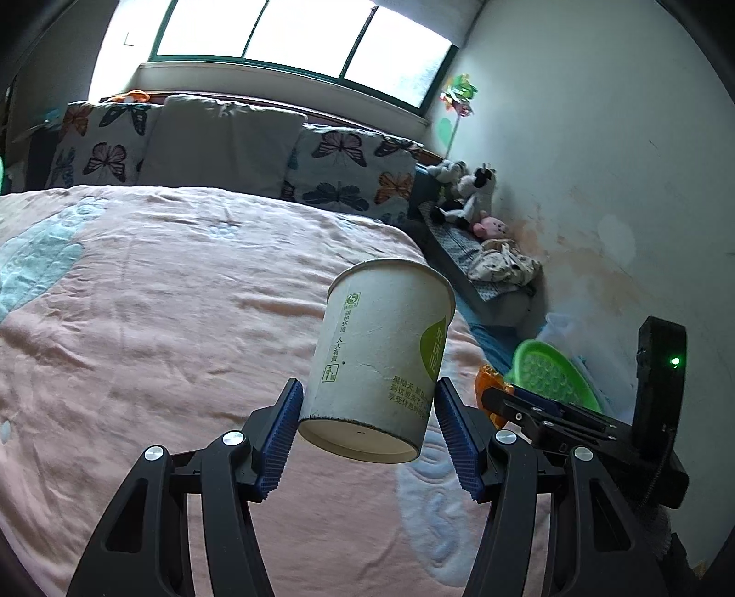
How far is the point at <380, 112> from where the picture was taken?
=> I'd estimate 61.1 inches.
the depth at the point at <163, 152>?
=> Maybe 27.5 inches.
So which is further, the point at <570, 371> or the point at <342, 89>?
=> The point at <342, 89> is further.
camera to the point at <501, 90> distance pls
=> The point at <501, 90> sits about 42.8 inches away.
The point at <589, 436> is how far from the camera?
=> Around 4.5 inches.
